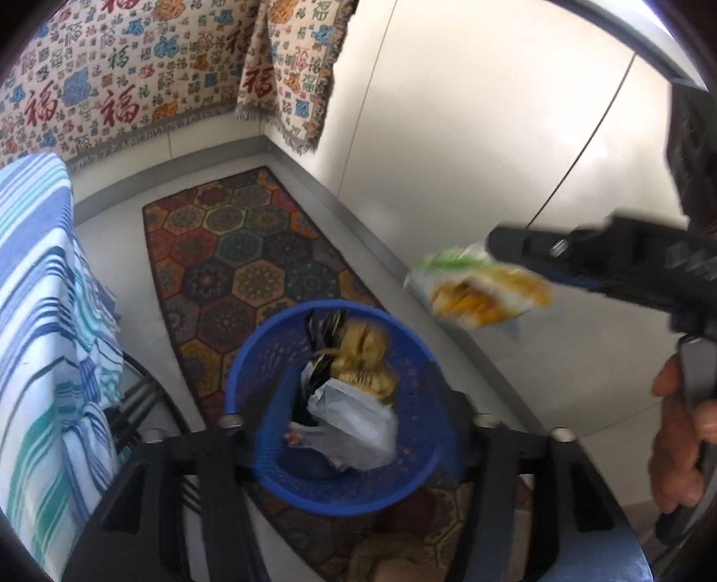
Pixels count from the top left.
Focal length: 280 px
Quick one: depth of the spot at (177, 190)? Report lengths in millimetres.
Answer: 744mm
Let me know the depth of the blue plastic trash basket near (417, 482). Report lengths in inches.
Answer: 9.5in
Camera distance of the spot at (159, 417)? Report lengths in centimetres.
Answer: 39.9cm
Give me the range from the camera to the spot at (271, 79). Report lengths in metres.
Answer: 0.600m
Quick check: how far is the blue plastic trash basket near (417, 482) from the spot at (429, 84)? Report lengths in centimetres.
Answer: 58.8cm
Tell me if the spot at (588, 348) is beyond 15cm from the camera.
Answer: yes
